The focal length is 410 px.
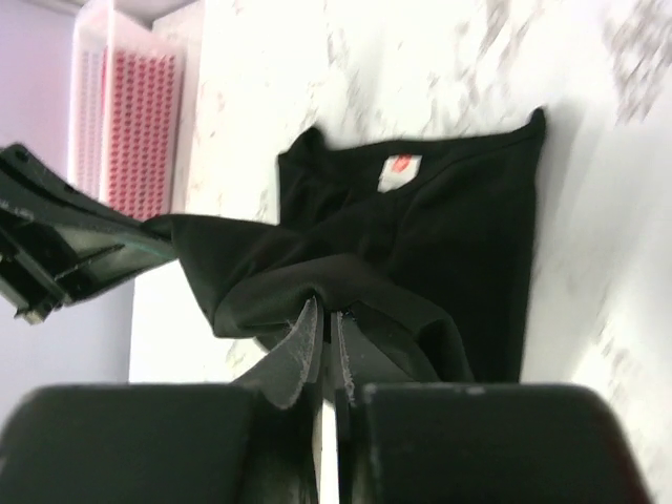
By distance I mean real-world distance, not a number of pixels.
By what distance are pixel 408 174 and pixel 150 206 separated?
1.489 feet

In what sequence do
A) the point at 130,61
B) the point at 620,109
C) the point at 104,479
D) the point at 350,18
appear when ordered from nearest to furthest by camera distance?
the point at 104,479 → the point at 620,109 → the point at 350,18 → the point at 130,61

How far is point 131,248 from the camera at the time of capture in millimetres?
268

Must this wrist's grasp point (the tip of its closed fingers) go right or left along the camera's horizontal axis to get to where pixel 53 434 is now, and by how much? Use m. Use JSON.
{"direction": "left", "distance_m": 0.020}

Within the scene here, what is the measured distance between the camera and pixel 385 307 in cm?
15.2

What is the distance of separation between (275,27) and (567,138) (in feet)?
1.03

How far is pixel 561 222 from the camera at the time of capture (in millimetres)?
207

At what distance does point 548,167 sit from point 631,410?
12.1cm

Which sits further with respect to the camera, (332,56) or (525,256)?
(332,56)

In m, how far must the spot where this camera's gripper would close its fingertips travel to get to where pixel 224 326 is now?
0.08

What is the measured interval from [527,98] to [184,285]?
51.1 cm

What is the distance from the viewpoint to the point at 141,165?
57.0 cm

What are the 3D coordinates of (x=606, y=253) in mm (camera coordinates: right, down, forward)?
(129, 0, 192)

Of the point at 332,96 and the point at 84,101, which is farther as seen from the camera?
the point at 84,101

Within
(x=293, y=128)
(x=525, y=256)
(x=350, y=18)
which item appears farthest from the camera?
(x=293, y=128)

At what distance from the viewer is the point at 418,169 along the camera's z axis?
27.1cm

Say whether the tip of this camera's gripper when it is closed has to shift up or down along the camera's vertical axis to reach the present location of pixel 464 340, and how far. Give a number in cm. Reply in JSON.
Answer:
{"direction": "down", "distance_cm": 2.9}

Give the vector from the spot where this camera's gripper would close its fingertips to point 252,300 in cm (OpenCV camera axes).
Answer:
(-3.4, 0.0, 3.1)

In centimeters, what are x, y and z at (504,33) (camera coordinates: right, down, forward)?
(9.6, -12.3, 22.8)

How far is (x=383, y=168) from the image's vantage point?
11.65 inches

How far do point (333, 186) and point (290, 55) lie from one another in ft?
0.50

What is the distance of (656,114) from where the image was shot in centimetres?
17.7

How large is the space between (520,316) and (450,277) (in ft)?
0.14

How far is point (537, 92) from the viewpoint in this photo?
0.21 meters

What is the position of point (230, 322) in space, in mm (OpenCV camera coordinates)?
(-50, 33, 196)

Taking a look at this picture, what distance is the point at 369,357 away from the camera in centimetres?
9.2

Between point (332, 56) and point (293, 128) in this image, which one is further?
point (293, 128)
